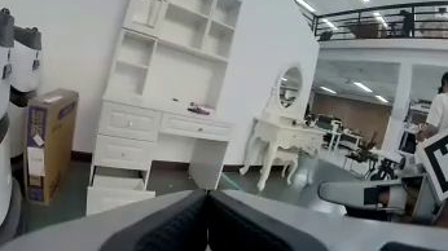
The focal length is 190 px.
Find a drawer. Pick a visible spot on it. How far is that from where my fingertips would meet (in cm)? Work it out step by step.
Where the fingertips would meet: at (217, 187), depth ≈ 11.0 cm
Drawer: at (122, 120), depth ≈ 117.0 cm
Ahead = object depth - fingertip depth = 117.0 - 11.0 = 106.0 cm
Right of the fingertips ≈ -52.2 cm
Down from the fingertips ≈ 9.5 cm
Distance = sqrt(ahead^2 + right^2 + down^2) = sqrt(106.0^2 + (-52.2)^2 + 9.5^2) = 118.5 cm
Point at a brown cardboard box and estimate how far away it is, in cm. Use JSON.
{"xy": [51, 114], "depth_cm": 92.5}
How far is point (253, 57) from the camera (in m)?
2.225
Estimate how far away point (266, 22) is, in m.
2.229
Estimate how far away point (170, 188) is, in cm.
166.6
